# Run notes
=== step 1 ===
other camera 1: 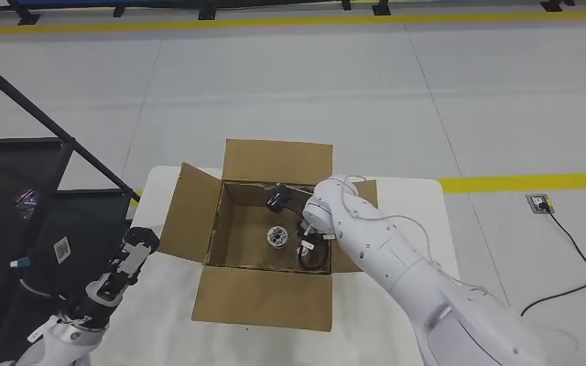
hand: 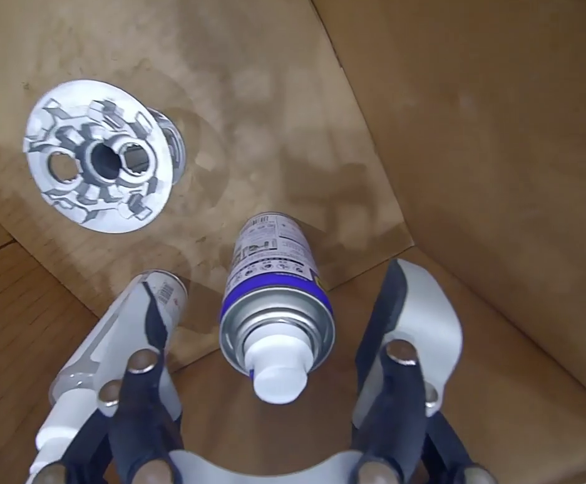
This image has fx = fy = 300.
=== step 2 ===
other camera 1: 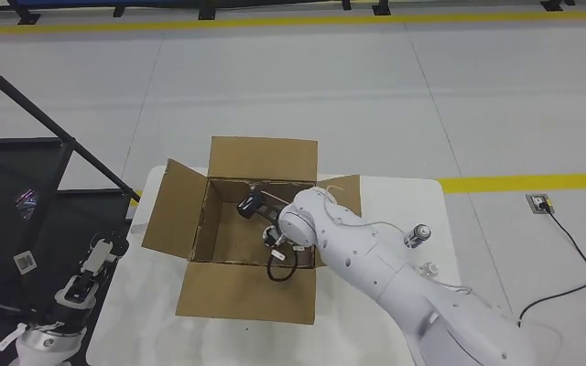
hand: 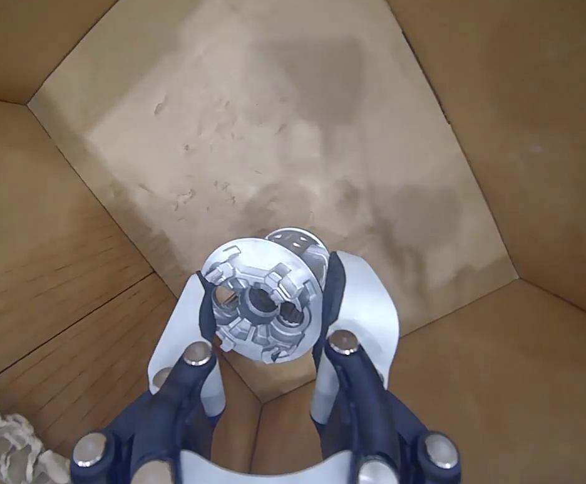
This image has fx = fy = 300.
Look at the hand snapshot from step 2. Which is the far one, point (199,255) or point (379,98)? point (199,255)
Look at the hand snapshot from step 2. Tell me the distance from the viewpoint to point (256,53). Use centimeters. 18.4
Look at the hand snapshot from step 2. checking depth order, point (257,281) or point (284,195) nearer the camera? point (257,281)
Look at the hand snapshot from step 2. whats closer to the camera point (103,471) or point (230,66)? point (103,471)
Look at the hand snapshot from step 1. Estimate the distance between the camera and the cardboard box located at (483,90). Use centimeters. 7.7
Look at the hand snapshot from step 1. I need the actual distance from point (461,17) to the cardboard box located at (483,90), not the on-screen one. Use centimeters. 1.8
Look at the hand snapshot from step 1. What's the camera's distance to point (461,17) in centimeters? 7.1
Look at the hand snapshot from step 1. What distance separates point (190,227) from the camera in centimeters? 18.7
